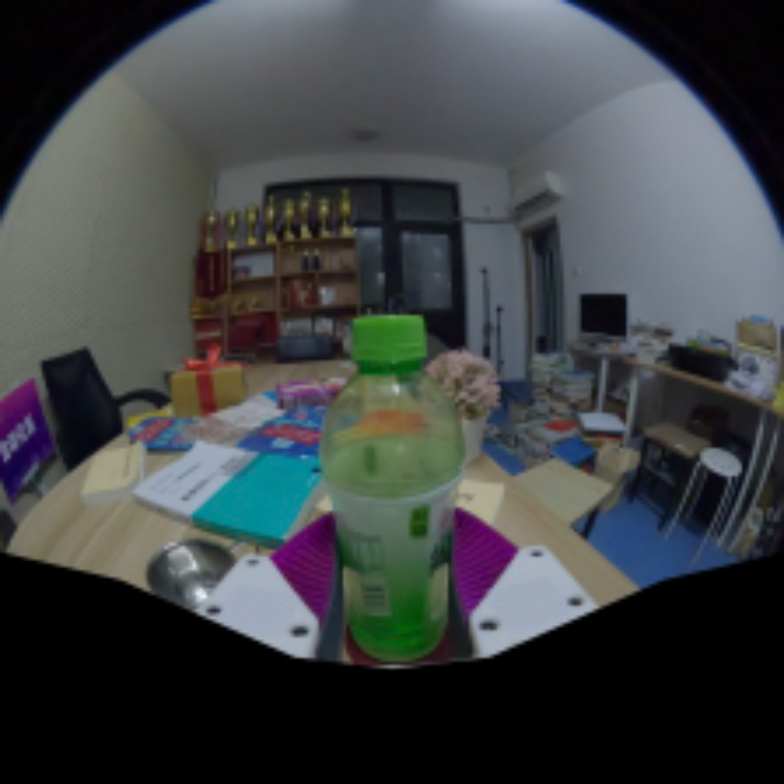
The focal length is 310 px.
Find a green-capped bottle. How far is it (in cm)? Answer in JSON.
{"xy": [393, 446], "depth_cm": 9.1}
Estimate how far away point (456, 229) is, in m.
3.10
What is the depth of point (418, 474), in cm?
9.1
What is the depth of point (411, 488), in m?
0.09
